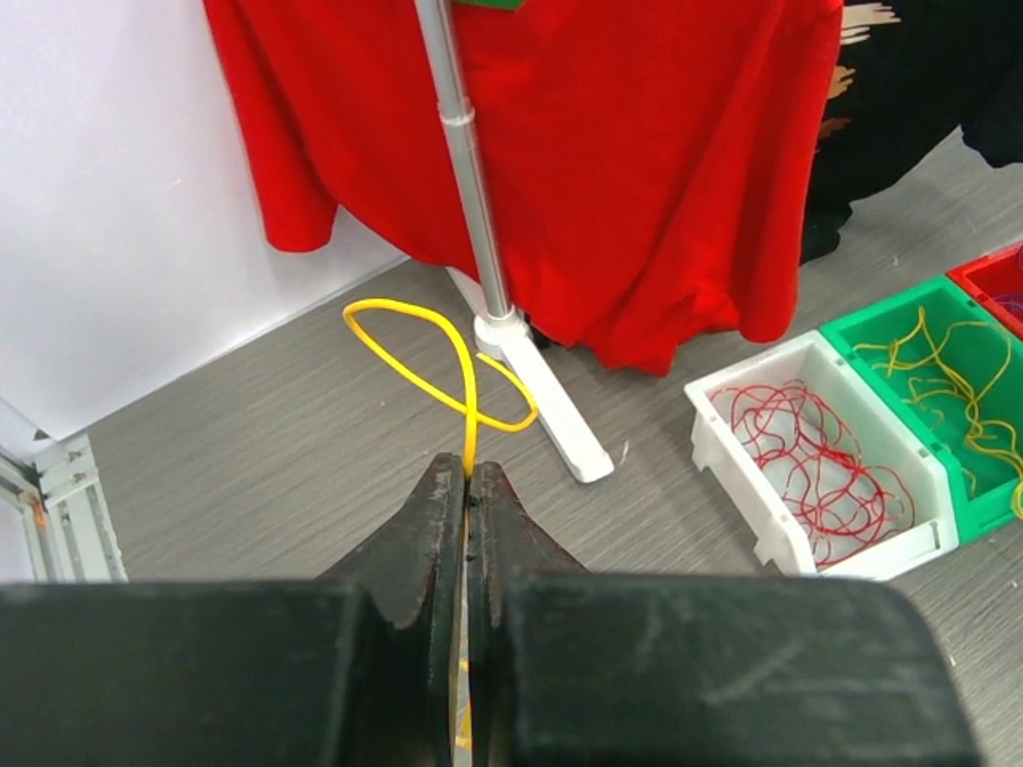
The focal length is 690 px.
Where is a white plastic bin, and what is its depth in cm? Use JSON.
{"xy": [804, 360], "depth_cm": 55.6}
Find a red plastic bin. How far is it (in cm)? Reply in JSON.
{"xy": [988, 278], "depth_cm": 56.6}
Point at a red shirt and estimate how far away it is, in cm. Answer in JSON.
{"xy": [649, 99], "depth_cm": 39.9}
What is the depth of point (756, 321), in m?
0.50
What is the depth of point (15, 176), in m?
0.53
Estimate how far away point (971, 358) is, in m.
0.55
